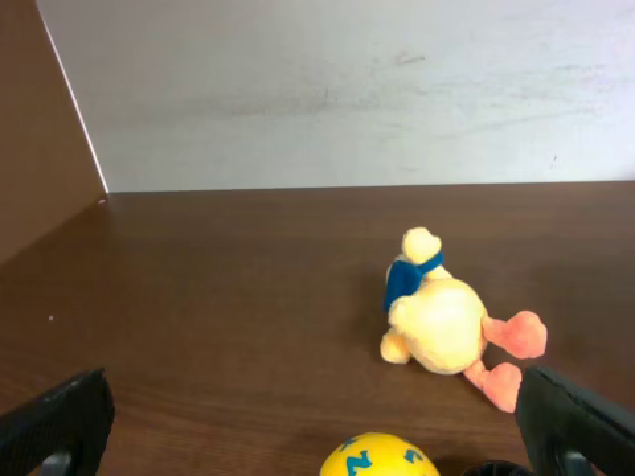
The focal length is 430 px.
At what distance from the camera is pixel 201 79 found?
0.61 m

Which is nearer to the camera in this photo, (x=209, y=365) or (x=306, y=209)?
(x=209, y=365)

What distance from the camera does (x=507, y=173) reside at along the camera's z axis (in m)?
0.59

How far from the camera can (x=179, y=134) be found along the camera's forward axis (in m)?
0.67

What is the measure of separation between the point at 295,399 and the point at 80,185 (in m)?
0.57

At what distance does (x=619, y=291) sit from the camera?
36.9cm

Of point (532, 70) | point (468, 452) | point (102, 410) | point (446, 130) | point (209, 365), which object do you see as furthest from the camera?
point (446, 130)

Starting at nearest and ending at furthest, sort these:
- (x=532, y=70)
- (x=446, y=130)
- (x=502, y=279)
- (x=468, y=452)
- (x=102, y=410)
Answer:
(x=102, y=410), (x=468, y=452), (x=502, y=279), (x=532, y=70), (x=446, y=130)

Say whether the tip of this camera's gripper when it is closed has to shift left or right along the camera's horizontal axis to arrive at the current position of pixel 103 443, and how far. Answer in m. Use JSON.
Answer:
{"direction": "left", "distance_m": 0.046}

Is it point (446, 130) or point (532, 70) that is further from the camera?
point (446, 130)

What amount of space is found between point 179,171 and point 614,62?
2.016 feet

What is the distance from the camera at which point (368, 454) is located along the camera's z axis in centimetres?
19.9

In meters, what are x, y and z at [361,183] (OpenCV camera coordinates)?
(0.066, -0.082, 0.642)

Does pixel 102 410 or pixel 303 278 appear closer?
pixel 102 410

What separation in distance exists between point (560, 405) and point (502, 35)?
1.747 feet

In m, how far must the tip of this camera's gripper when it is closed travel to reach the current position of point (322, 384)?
0.24

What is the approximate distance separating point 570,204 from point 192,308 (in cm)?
45.3

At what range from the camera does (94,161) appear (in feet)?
2.38

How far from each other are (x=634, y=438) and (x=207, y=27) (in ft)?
2.07

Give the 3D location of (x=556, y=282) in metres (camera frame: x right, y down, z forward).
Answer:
(0.219, 0.041, 0.391)

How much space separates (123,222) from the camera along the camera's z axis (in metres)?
0.63

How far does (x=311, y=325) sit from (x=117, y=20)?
0.52 meters

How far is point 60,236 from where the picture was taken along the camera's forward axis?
622 mm

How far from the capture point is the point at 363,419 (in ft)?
0.95

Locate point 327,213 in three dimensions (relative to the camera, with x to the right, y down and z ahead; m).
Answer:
(0.013, -0.033, 0.576)

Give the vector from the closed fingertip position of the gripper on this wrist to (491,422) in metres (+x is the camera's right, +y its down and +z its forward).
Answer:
(0.114, 0.086, 0.181)

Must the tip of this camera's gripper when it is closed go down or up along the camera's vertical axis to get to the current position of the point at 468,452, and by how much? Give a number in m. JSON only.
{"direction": "down", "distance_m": 0.097}
